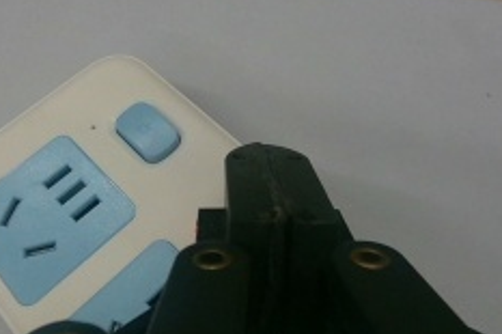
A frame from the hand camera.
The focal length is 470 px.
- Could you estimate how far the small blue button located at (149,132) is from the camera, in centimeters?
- Relative to the camera, the small blue button located at (149,132) sits at a depth of 12.6cm.
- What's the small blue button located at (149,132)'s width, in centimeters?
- The span of the small blue button located at (149,132) from edge to edge is 1.2cm.
